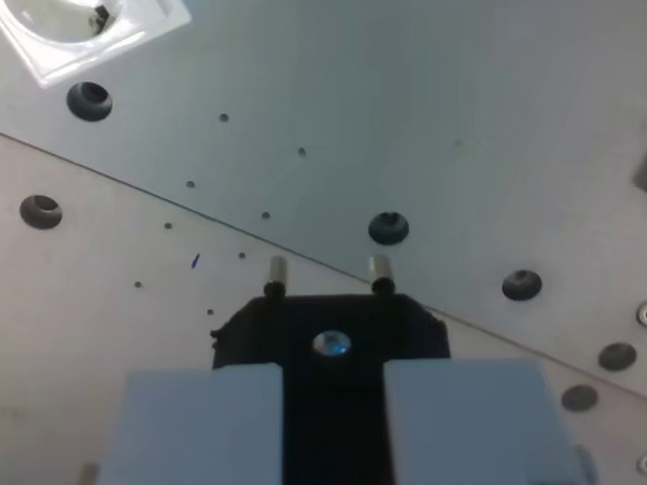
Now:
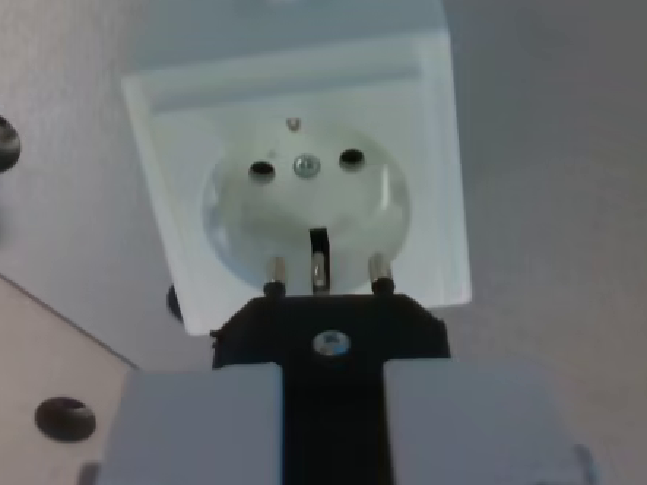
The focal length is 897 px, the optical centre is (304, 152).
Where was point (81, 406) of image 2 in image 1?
[46, 199]
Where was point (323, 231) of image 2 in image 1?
[99, 6]
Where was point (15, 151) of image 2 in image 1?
out of view
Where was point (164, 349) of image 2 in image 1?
[79, 142]
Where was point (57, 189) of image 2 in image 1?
out of view
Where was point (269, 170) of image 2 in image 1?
out of view
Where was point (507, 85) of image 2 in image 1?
out of view
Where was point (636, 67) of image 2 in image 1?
out of view
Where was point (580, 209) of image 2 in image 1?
out of view
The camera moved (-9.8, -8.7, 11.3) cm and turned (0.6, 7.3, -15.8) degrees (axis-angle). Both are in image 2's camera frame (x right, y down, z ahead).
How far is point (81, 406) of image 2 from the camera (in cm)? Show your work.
Match in image 1: (46, 199)
Lens distortion: small
Corrected for the turn = (46, 199) rotated by (-0.6, -7.3, 15.8) degrees = (-86, 119)
Disparity in y = 119 - 406 = -287 px
Pixels from centre = 119 - 152 = -33 px
Depth = (focal length * move down - pixels from centre * move ahead) / disparity = (897 * (-8.7) - (-33) * 11.3) / (-287) = (-7803.9 - (-372.9)) / (-287) = -7431 / (-287) = 25.9 cm
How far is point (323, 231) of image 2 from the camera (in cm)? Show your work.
Match in image 1: (99, 6)
Lens distortion: small
Corrected for the turn = (99, 6) rotated by (-0.6, -7.3, 15.8) degrees = (25, -57)
Disparity in x = 25 - 323 = -298 px
Pixels from centre = 25 - 304 = -279 px
Depth = (focal length * move right - pixels from centre * move ahead) / disparity = (897 * (-9.8) - (-279) * 11.3) / (-298) = (-8790.6 - (-3152.7)) / (-298) = -5637.9 / (-298) = 18.9 cm
